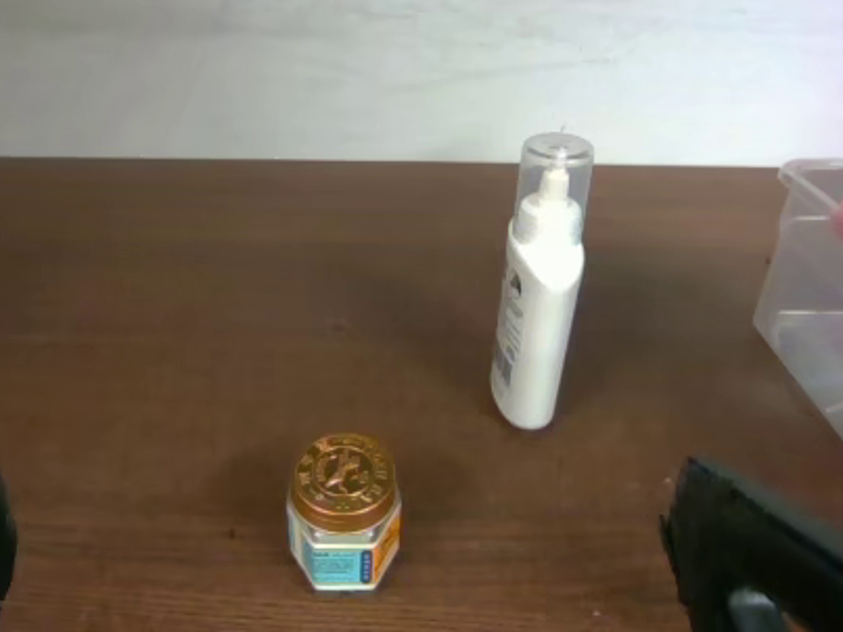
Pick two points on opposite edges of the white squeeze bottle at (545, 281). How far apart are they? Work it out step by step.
Physical span ≈ 3.2 cm
Opposite edges: (505, 277), (578, 285)
Span in the image = sqrt((578 - 505)^2 + (285 - 277)^2) = 73 px
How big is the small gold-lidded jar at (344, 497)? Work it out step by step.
Physical span ≈ 5.9 cm
Opposite edges: (344, 434), (344, 589)
Span in the image = 589 - 434 = 155 px
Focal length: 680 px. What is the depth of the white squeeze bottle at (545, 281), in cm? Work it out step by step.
Depth = focal length * physical span / span in the image = 680 * 3.2 / 73 = 29.8 cm
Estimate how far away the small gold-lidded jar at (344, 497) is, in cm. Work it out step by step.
Depth = focal length * physical span / span in the image = 680 * 5.9 / 155 = 25.9 cm
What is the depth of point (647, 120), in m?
0.604
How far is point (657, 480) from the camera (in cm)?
31.5
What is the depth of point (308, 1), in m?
0.570
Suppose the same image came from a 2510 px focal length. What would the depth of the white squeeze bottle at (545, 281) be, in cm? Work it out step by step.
Depth = focal length * physical span / span in the image = 2510 * 3.2 / 73 = 110.0 cm
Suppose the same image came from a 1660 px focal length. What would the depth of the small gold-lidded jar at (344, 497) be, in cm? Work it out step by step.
Depth = focal length * physical span / span in the image = 1660 * 5.9 / 155 = 63.2 cm
